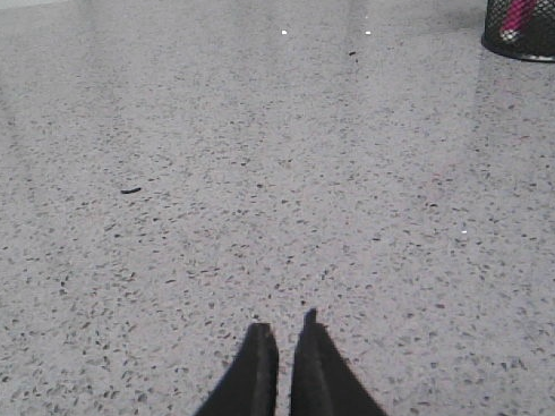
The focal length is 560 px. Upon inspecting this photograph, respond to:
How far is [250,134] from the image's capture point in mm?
298

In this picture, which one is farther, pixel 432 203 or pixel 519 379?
pixel 432 203

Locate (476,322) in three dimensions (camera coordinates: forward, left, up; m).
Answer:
(0.178, -0.063, -0.036)

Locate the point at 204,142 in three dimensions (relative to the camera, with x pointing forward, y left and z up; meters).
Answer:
(0.295, 0.039, 0.035)

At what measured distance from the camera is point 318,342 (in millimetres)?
102

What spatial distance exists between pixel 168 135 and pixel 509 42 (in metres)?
0.223

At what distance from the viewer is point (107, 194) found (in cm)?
25.8

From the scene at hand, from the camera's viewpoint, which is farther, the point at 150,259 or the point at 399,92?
the point at 399,92

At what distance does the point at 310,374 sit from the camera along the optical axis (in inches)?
3.58

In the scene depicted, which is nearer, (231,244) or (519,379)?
(519,379)

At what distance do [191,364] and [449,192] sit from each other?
5.18 inches

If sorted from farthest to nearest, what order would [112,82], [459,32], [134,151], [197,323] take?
1. [459,32]
2. [112,82]
3. [134,151]
4. [197,323]

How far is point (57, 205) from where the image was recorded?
0.831 feet

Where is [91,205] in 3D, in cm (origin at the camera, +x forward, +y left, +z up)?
(25.1, 8.3, 0.1)

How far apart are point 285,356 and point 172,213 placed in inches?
3.69

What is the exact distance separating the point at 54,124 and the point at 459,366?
0.263m

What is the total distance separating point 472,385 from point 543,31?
0.261 m

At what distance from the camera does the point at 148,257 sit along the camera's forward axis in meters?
0.218

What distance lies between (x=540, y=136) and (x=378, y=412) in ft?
0.761

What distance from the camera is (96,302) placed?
20.0 centimetres

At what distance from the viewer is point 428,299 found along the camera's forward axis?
18.7 centimetres

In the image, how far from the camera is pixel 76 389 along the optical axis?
0.169 metres

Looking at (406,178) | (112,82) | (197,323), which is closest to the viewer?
(197,323)
